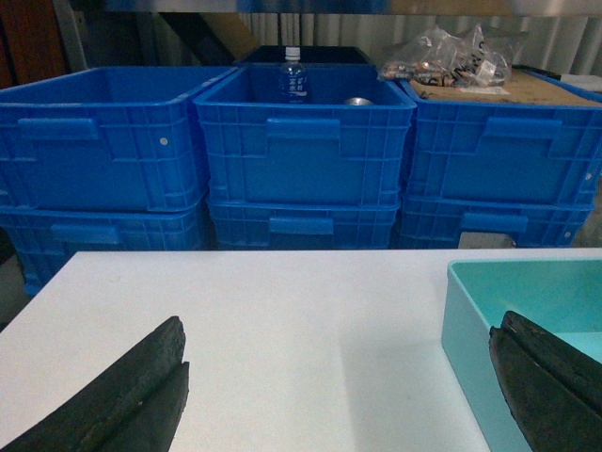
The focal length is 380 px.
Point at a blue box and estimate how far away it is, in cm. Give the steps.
Location: (324, 151)
Edge pixels: (205, 135), (404, 135)
Apparent span = 404 - 205 = 199 px
Physical span: about 28.9 cm
Distance = focal length * physical span / apparent span = 380 * 28.9 / 199 = 55.2 cm
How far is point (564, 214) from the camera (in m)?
0.63
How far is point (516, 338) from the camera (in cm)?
9.4
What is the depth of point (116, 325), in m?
0.45
